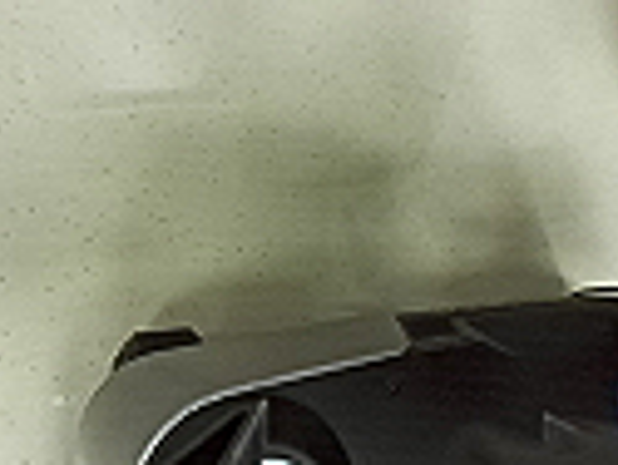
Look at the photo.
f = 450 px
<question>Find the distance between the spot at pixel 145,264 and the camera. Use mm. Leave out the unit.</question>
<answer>472</answer>
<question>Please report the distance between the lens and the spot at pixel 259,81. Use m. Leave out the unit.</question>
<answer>0.571</answer>
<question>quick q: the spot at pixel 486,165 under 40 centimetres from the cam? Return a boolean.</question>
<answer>false</answer>
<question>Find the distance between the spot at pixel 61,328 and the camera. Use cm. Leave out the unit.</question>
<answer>43.5</answer>
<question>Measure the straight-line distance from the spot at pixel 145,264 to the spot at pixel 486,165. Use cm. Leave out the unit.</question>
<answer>51.7</answer>
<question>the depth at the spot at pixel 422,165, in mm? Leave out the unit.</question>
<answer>643</answer>
